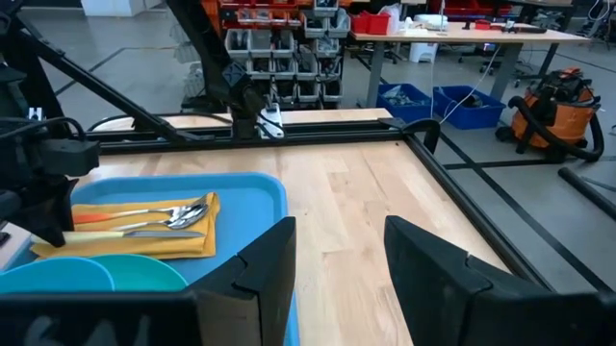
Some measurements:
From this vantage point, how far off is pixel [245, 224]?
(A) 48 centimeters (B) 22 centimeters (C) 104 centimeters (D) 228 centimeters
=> (A)
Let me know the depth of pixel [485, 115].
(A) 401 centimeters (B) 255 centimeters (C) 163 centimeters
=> (B)
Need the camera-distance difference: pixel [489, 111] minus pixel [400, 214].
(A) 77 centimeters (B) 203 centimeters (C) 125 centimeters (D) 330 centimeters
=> (B)
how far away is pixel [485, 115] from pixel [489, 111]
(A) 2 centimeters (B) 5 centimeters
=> (B)
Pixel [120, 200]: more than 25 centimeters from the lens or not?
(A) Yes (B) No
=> (A)
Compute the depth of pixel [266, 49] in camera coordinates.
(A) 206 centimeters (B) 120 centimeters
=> (A)
